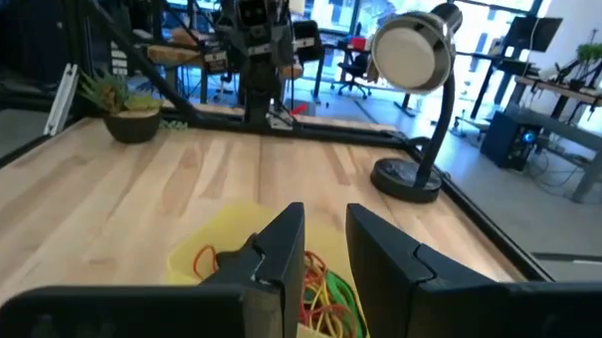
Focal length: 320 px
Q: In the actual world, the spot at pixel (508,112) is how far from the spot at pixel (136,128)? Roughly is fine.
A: 359 centimetres
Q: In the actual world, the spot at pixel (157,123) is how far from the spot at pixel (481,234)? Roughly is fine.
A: 60 centimetres
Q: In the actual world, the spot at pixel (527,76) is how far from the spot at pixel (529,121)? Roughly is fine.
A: 65 centimetres
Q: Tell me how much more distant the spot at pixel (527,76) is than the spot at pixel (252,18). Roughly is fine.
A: 285 centimetres
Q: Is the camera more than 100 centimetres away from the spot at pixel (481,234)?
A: no
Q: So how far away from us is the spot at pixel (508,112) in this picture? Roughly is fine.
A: 322 centimetres
